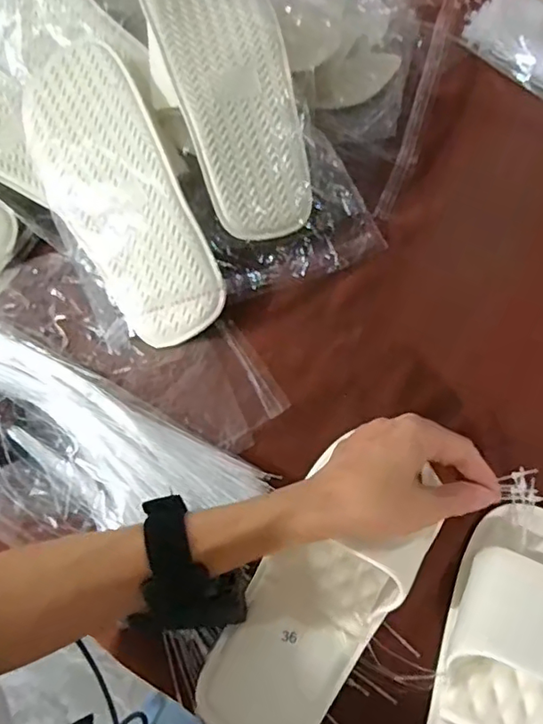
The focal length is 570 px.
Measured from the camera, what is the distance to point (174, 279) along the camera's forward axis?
1.596 feet

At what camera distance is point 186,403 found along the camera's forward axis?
456 mm

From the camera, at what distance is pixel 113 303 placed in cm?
49.0

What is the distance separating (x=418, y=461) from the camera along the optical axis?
32.7 centimetres

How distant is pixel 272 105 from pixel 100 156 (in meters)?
0.155

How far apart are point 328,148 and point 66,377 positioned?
0.987 feet

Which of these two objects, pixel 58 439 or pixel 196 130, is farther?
pixel 196 130

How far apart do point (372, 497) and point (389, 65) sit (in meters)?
0.484

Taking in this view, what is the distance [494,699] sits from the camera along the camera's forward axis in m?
0.321

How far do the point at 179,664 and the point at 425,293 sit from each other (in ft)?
1.138

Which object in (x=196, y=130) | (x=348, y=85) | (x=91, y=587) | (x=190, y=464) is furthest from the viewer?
(x=348, y=85)

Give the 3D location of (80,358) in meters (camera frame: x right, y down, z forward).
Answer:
(-0.159, -0.001, 0.481)

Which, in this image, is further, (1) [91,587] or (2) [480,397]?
(2) [480,397]

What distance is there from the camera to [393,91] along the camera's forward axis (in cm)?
60.1

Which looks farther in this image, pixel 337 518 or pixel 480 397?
pixel 480 397

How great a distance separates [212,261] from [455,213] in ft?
0.759

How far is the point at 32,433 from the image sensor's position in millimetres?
431

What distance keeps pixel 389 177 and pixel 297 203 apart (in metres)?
0.106

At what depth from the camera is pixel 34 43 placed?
544 millimetres

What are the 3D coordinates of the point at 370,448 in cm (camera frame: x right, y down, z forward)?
(5.7, 5.1, 32.3)

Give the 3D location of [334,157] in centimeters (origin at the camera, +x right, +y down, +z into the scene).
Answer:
(5.6, -18.0, 52.3)

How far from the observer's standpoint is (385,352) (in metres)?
0.466

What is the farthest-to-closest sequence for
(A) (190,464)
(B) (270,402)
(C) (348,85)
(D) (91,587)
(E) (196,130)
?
(C) (348,85) → (E) (196,130) → (B) (270,402) → (A) (190,464) → (D) (91,587)
